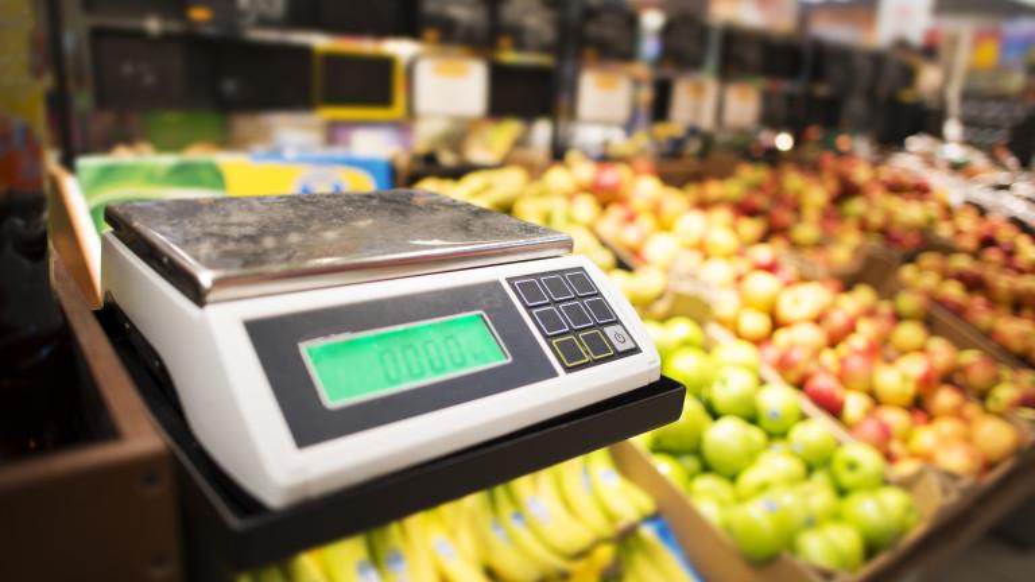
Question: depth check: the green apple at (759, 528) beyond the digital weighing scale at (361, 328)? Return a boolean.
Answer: true

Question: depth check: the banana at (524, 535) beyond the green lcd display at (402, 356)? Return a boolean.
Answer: true

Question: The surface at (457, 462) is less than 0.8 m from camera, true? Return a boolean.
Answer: true

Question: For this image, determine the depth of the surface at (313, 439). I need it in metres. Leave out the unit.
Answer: 0.486

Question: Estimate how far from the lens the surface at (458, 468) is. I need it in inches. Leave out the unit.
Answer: 20.7

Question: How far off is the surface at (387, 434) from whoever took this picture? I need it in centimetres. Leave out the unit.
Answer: 50.4

